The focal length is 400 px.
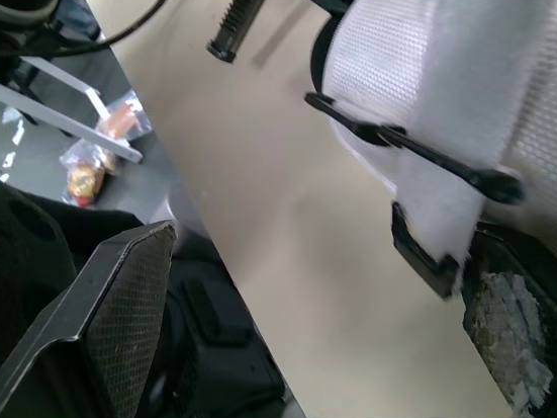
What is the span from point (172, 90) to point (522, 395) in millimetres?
250

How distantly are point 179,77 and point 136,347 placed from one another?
221mm

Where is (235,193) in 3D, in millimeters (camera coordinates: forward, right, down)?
(201, -22, -8)

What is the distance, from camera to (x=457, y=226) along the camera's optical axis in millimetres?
80

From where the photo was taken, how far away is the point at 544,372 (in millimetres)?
64

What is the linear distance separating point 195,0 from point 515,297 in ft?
0.93

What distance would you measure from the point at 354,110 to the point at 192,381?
0.758 ft

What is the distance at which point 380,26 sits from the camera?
4.07 inches

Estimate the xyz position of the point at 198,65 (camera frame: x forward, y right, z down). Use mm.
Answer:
(253, -52, -93)

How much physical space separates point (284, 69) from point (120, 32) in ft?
0.58

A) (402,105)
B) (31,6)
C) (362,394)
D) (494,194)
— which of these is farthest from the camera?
(31,6)

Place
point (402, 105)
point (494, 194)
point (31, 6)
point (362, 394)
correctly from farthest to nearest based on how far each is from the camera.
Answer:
1. point (31, 6)
2. point (362, 394)
3. point (402, 105)
4. point (494, 194)

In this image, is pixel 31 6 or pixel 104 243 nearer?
pixel 104 243

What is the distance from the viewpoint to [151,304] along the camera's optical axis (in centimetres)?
8.7

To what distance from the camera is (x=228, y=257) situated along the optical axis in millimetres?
191

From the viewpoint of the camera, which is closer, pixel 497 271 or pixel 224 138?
pixel 497 271

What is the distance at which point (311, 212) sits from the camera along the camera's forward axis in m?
0.17

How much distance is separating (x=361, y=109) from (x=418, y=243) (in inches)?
1.62

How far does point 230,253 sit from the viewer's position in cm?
19.1

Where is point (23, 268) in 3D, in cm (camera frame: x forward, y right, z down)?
(18.1, -11.7, 2.7)

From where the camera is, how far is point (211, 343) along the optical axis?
0.29 metres

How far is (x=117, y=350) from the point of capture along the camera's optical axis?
0.07m
